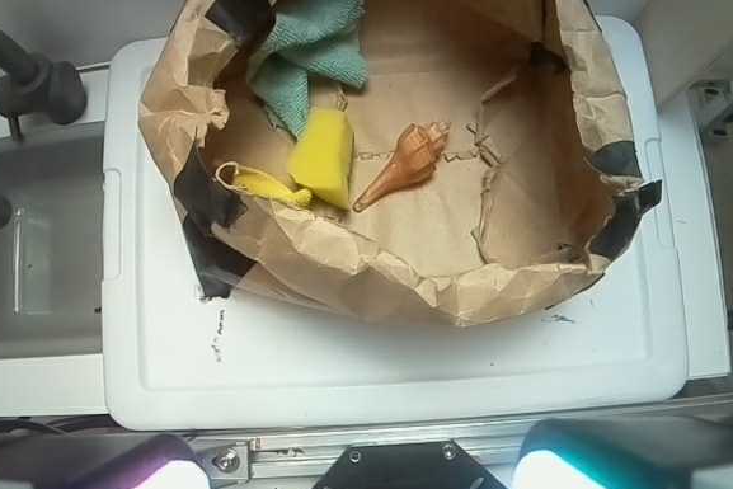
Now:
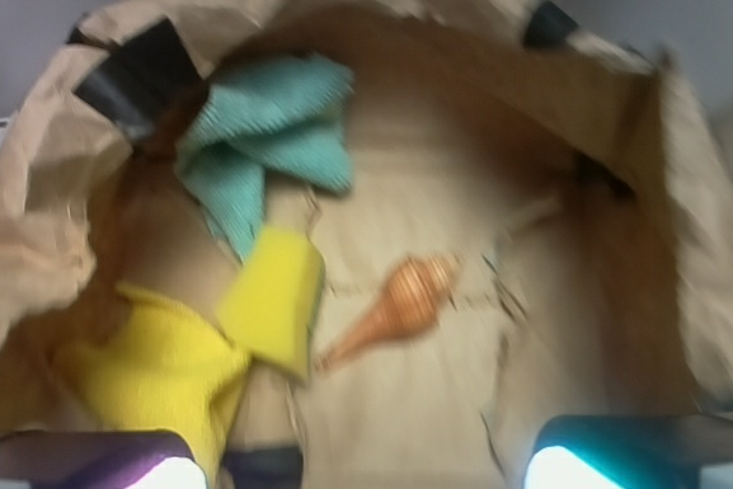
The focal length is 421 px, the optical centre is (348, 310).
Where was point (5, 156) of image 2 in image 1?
[171, 54]
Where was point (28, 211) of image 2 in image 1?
[189, 84]
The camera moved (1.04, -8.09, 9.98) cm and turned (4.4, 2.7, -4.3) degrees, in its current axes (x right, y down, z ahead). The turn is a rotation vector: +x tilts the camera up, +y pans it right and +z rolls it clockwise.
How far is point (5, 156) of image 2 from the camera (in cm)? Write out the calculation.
Same point in image 1: (171, 54)
Lens distortion: too large to triangulate
Depth by eye ≈ 11.8 cm
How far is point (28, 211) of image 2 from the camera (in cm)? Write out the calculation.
Same point in image 1: (189, 84)
Lens distortion: too large to triangulate
Depth by eye ≈ 11.9 cm
